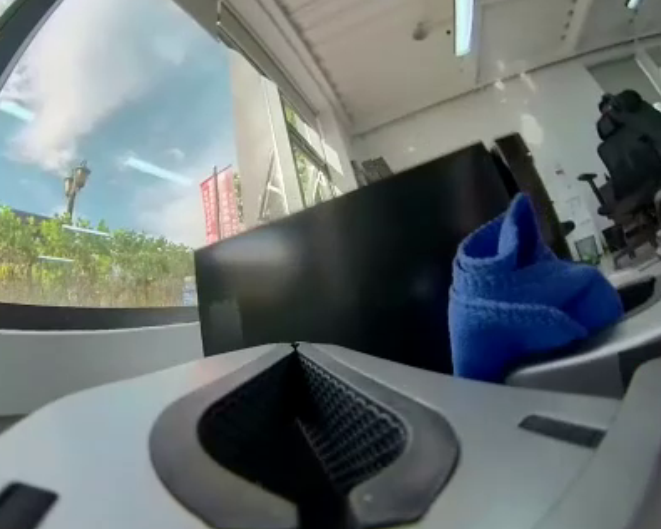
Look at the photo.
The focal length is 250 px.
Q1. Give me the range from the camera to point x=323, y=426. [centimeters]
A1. 9.7 cm

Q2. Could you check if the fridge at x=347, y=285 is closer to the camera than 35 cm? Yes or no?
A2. yes

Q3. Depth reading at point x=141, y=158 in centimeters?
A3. 68.9 cm

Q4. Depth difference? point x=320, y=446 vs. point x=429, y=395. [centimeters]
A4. 2.5 cm

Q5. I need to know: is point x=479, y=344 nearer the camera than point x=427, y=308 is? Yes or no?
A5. yes

